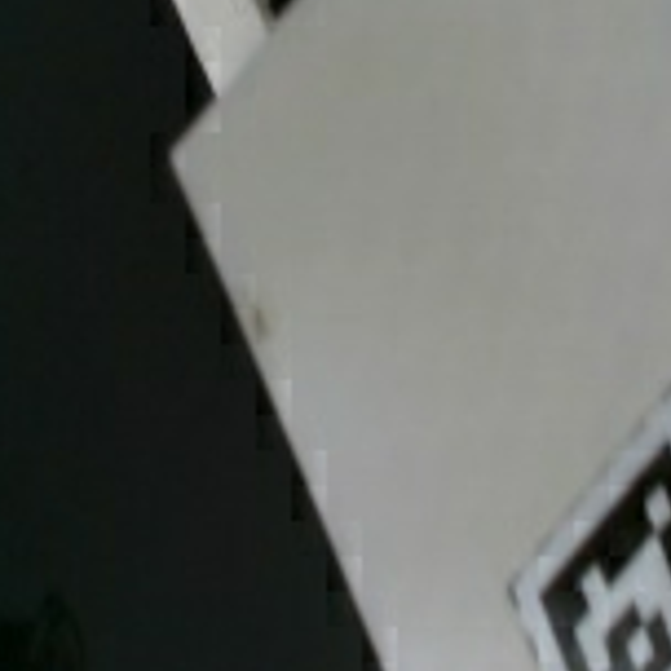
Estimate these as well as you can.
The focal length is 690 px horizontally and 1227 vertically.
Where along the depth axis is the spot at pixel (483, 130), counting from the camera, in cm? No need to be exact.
8

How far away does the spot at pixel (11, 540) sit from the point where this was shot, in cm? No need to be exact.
27

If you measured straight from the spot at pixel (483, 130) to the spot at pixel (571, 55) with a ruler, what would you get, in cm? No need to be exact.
1

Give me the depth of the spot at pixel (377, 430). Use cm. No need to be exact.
9

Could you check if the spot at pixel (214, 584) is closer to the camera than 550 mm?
yes

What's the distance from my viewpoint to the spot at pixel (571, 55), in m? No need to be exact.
0.08

